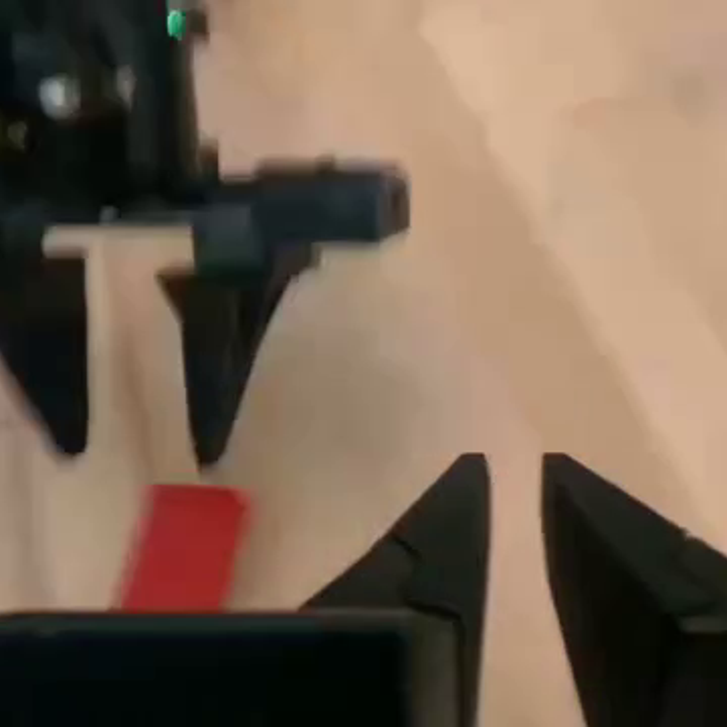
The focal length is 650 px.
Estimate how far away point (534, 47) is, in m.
0.363
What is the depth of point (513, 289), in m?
0.293
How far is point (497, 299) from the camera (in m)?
0.290
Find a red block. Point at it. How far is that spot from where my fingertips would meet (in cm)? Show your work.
Where the fingertips would meet: pixel (509, 477), depth ≈ 10.9 cm
Red block: pixel (190, 532), depth ≈ 23.1 cm
Ahead = object depth − fingertip depth = 23.1 − 10.9 = 12.2 cm
Right of the fingertips ≈ -10.1 cm
Down from the fingertips ≈ 4.0 cm
Total distance = √(ahead² + right² + down²) = √(12.2² + (-10.1)² + 4.0²) = 16.3 cm
